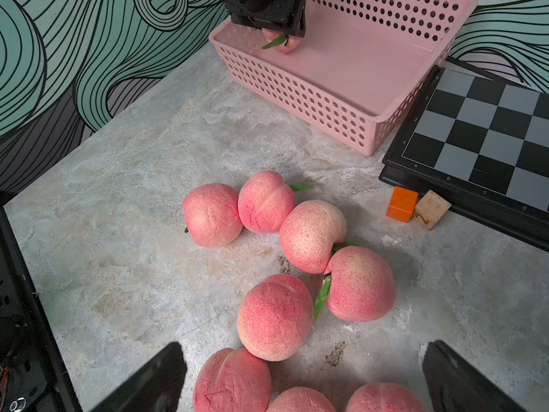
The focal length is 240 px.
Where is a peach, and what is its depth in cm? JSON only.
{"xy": [232, 393], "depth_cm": 21.3}
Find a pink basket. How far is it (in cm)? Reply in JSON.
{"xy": [350, 77], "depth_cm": 41.5}
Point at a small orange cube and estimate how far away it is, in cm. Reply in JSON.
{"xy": [403, 200], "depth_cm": 30.0}
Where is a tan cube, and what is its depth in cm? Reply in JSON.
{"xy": [432, 206], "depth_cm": 29.2}
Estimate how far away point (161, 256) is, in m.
0.357
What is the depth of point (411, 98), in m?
0.368
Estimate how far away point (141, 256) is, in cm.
36.1
